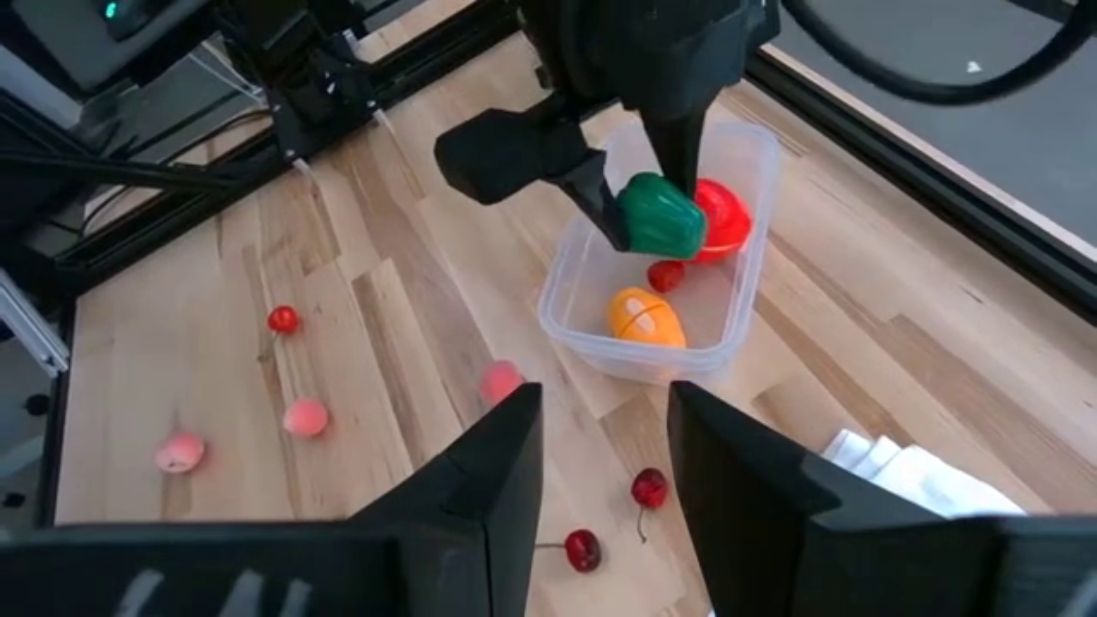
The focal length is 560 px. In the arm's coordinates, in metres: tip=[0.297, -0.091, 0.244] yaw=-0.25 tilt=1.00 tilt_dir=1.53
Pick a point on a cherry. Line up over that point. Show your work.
Cherry: at (648, 482)
Spot straight below the gripper: (717, 591)
Offset right in the image ≈ -0.031 m
Offset up in the image ≈ 0.059 m
Image right, in the arm's axes = (cos(yaw), sin(yaw)) = (cos(-0.25), sin(-0.25)) = (0.969, -0.247)
Image up, in the arm's axes = (-sin(yaw), cos(yaw)) = (0.247, 0.969)
Move = offset right × image right + offset up × image up = -0.031 × (0.969, -0.247) + 0.059 × (0.247, 0.969) = (-0.015, 0.065) m
New position = tip + move = (0.297, -0.091) + (-0.015, 0.065) = (0.282, -0.026) m
Length of the move = √((-0.015)² + 0.065²) = 0.067 m
Lined up already (within 0.02 m)? 0.067 ≥ 0.02, so no
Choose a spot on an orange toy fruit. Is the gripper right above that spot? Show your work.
Orange toy fruit: at (645, 323)
Spot straight below the gripper: (717, 591)
Offset right in the image ≈ -0.019 m
Offset up in the image ≈ 0.153 m
Image right, in the arm's axes = (cos(yaw), sin(yaw)) = (cos(-0.25), sin(-0.25)) = (0.969, -0.247)
Image up, in the arm's axes = (-sin(yaw), cos(yaw)) = (0.247, 0.969)
Move = offset right × image right + offset up × image up = -0.019 × (0.969, -0.247) + 0.153 × (0.247, 0.969) = (0.019, 0.153) m
New position = tip + move = (0.297, -0.091) + (0.019, 0.153) = (0.316, 0.062) m
Length of the move = √(0.019² + 0.153²) = 0.154 m
Lined up (within 0.02 m)? 0.154 ≥ 0.02, so no
